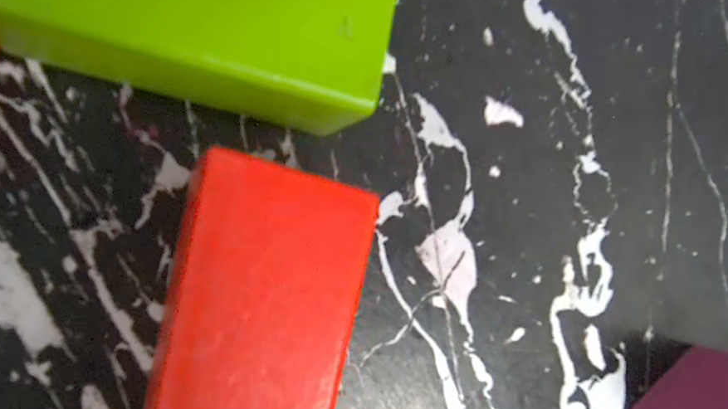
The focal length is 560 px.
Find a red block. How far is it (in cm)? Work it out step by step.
Pixel: (278, 230)
Edge pixels: (159, 341), (339, 381)
Span in pixels = √((339 − 159)² + (381 − 341)²) = 184 px
Real span ≈ 2.8 cm
Distance = focal length × real span / span in pixels = 560 × 2.8 / 184 = 8.5 cm
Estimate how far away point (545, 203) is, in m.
0.134
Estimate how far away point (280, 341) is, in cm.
8.6
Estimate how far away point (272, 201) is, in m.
0.085
